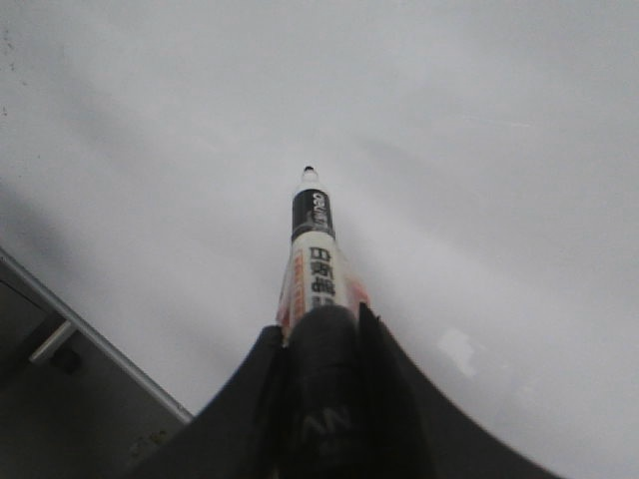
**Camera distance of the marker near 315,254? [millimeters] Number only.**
145

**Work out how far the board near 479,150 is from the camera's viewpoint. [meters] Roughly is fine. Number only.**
0.23

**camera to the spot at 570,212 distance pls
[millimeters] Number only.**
216

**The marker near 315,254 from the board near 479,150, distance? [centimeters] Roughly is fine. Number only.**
12

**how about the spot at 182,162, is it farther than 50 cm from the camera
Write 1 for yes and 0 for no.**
0

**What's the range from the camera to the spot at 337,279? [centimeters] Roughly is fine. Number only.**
14

